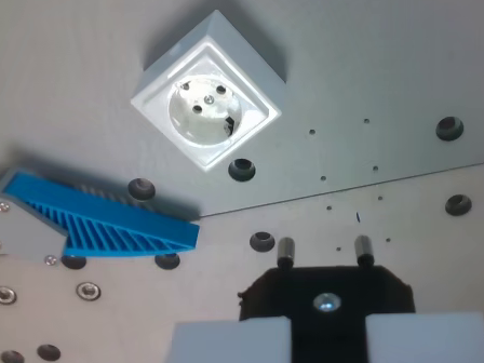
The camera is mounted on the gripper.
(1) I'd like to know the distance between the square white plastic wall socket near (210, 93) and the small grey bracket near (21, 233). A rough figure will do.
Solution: ~0.15 meters.
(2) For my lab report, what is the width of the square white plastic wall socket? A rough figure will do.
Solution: ~0.07 meters.
